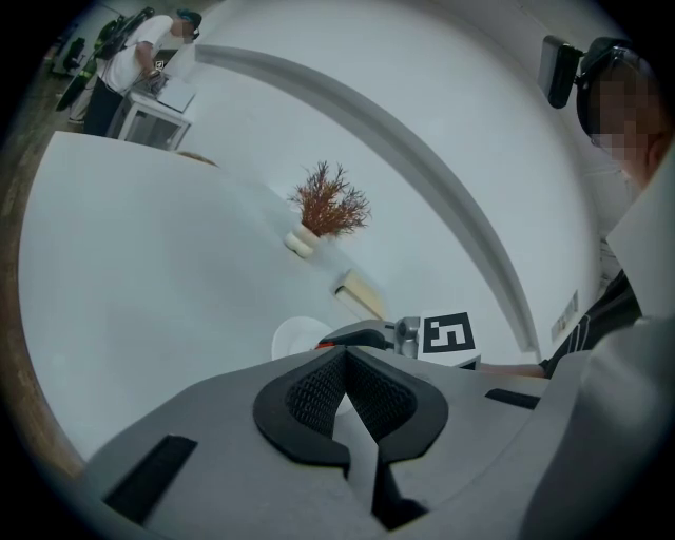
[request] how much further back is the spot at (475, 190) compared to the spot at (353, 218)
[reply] 17.2 centimetres.
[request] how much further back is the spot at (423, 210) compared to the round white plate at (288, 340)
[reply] 63.9 centimetres.
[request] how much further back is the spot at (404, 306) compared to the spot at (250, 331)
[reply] 83.1 centimetres.
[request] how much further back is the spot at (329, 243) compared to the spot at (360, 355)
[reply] 82.4 centimetres.
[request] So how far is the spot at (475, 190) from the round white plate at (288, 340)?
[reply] 101.6 centimetres.
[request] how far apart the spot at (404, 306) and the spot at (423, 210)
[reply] 61.8 centimetres.
